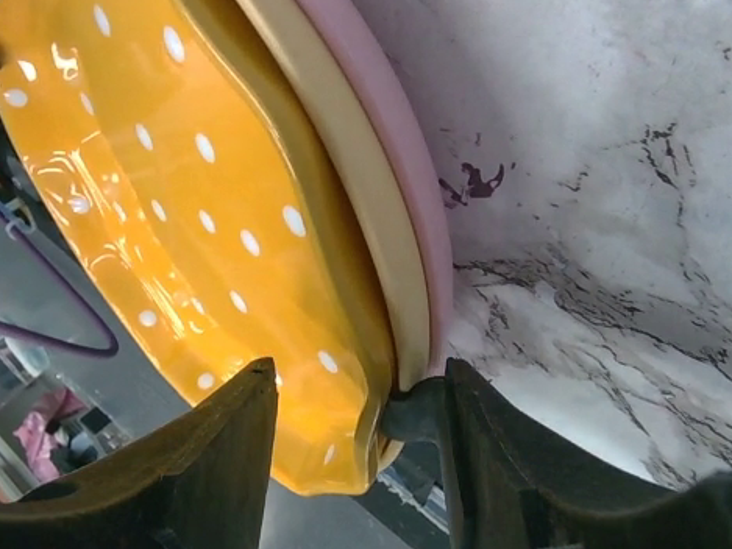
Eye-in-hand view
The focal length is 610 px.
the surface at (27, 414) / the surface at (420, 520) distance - 2.162m
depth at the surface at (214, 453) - 0.095m
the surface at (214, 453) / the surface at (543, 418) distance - 0.123m
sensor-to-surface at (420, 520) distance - 0.295m
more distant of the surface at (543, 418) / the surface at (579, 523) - the surface at (543, 418)
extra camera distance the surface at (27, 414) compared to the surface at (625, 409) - 1.914m
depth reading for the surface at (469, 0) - 0.123m
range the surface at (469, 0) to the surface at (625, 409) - 0.110m
